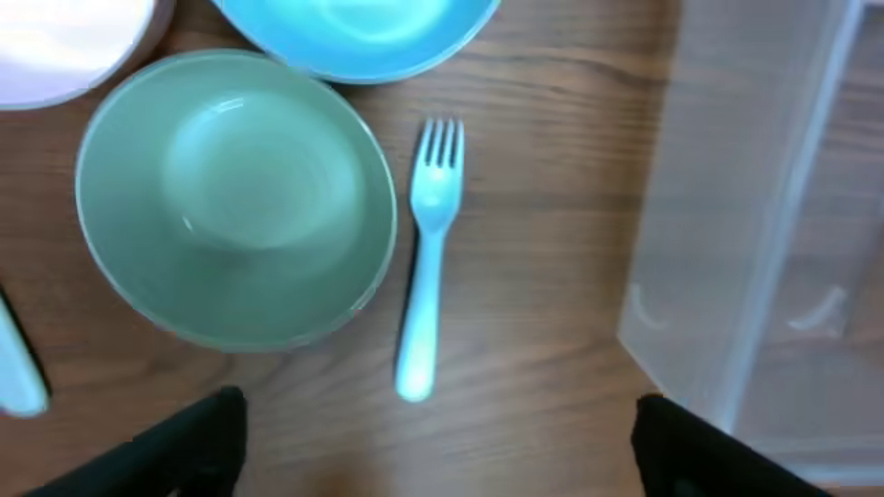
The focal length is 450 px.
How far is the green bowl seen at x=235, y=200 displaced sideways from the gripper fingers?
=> 9.9 cm to the left.
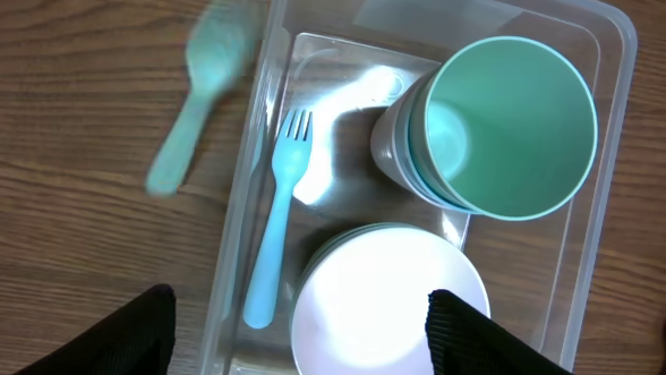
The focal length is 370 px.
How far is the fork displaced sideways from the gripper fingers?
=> 1.7 cm to the left.
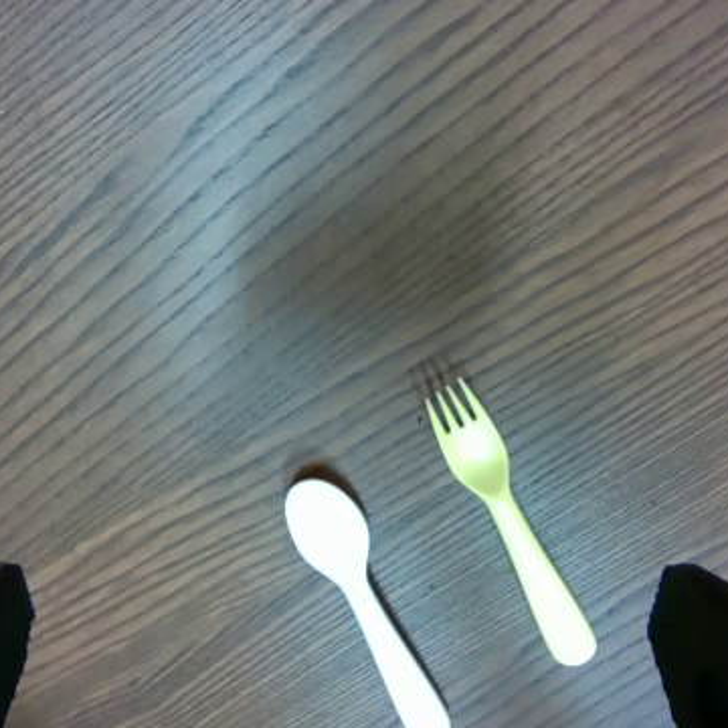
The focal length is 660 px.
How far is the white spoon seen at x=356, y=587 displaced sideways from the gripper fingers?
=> 1.1 cm to the right.
